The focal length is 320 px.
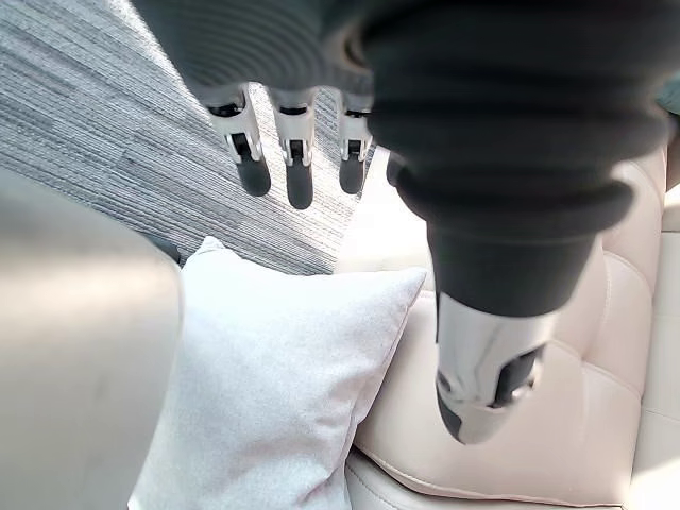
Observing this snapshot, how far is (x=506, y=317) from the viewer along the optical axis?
65 mm

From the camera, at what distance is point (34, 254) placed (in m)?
0.170

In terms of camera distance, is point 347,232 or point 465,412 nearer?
point 465,412

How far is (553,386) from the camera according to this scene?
44.4 centimetres

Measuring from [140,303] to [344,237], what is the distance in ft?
1.837

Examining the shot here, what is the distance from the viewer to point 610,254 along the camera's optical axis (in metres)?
0.552

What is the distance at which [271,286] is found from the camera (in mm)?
382

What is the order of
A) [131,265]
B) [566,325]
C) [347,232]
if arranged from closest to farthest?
1. [131,265]
2. [566,325]
3. [347,232]

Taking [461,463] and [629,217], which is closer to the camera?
[461,463]

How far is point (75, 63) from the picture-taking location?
1.552 feet

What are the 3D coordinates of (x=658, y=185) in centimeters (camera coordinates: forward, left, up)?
(61.0, -59.4, 14.9)

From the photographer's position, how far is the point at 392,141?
58mm

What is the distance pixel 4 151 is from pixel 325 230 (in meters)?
0.500

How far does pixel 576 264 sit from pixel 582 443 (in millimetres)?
568

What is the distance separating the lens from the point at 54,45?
0.461 m

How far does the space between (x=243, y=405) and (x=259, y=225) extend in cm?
37.9

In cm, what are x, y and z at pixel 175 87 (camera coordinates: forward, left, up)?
(54.4, 29.2, 29.7)

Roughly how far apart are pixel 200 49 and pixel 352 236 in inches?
24.12

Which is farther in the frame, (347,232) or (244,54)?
(347,232)

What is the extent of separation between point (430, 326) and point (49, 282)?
0.343 meters

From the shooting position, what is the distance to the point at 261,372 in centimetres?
32.3

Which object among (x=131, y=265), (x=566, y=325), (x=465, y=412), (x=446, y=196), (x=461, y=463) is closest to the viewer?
(x=446, y=196)

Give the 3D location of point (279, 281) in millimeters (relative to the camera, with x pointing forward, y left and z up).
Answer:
(385, 82, -21)
